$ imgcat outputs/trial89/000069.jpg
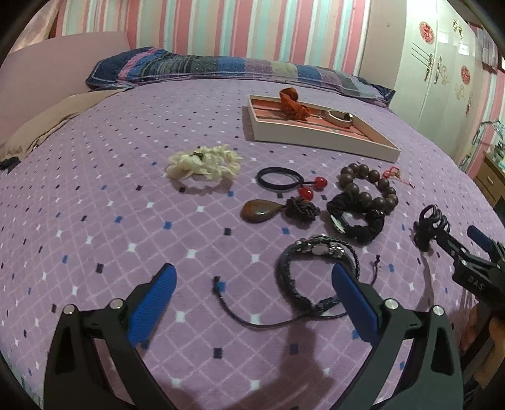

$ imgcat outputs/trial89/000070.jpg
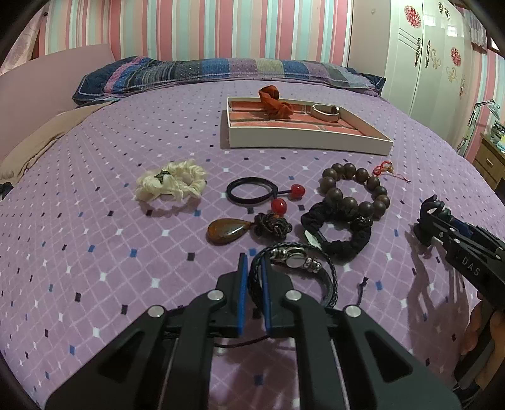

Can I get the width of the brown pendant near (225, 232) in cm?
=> 2.3
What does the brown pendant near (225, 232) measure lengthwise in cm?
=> 3.6
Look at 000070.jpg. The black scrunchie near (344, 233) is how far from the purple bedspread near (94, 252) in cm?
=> 24.6
